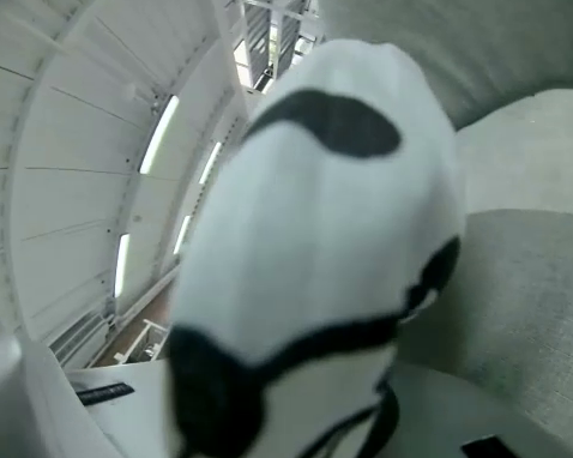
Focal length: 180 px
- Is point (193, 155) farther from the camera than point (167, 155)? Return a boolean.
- True
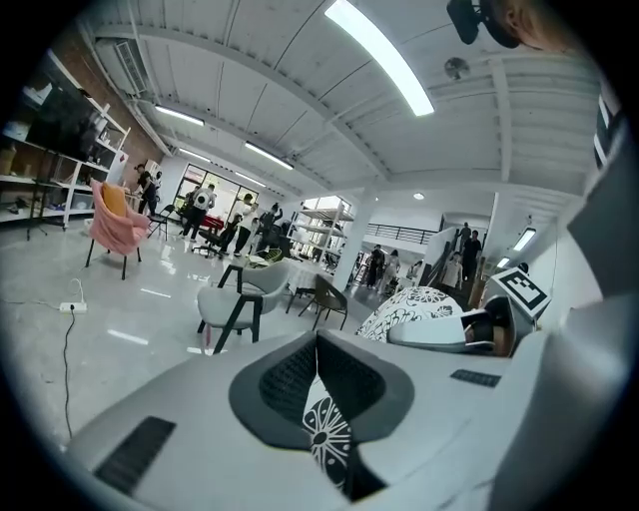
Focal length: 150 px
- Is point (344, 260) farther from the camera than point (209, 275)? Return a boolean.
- True
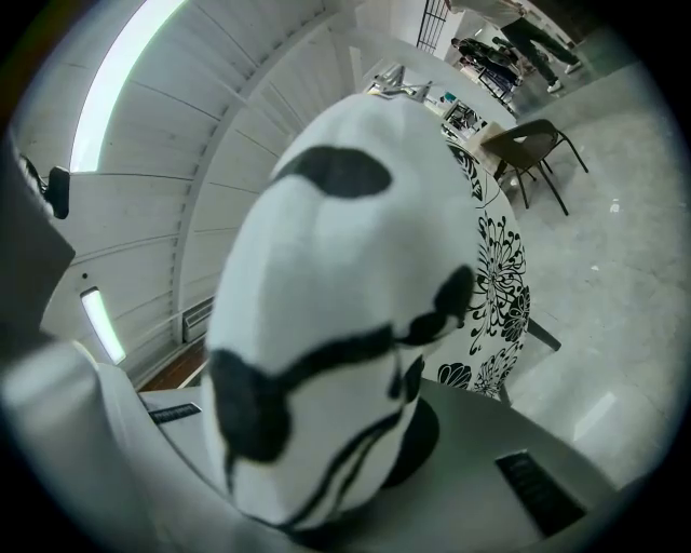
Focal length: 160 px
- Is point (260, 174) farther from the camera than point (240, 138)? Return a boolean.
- True
